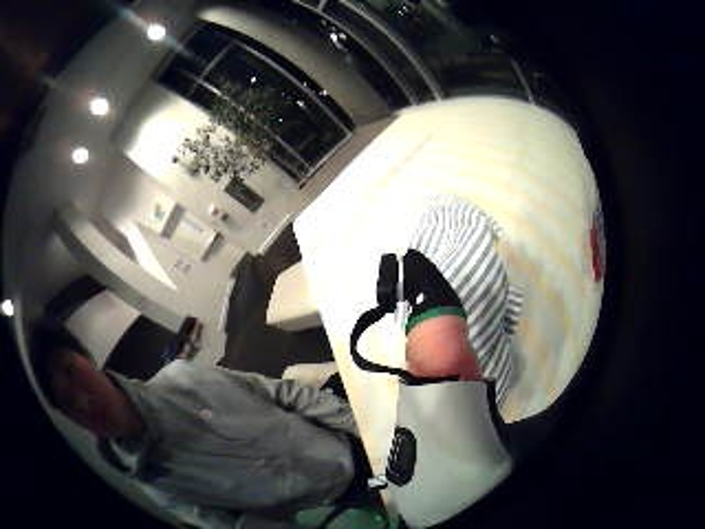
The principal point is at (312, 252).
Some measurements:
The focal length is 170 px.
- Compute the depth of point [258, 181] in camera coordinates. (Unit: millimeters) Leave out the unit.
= 2726
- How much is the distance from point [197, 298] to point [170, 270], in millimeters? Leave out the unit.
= 796
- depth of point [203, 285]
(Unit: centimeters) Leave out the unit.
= 299.4
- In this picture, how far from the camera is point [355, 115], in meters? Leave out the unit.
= 1.912
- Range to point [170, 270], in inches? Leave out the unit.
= 104.0
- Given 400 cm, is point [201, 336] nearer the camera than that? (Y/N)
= Y
